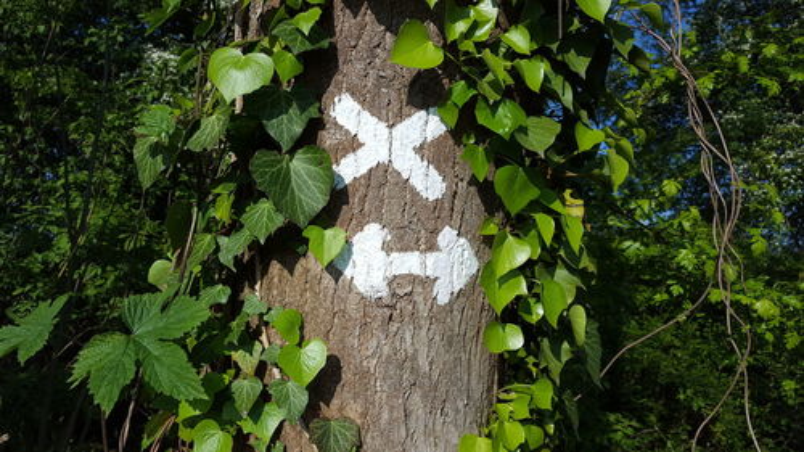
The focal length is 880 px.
Question: For my lab report, what is the width of the green leaf @ (295, 180)?
Answer: ~3.1 inches

Question: Guess how far the green leaf @ (295, 180) is from the lens.
Answer: ~32.3 inches

Question: Please tell me how long the trail marker on tree @ (412, 262) is.
Answer: ~5.2 inches

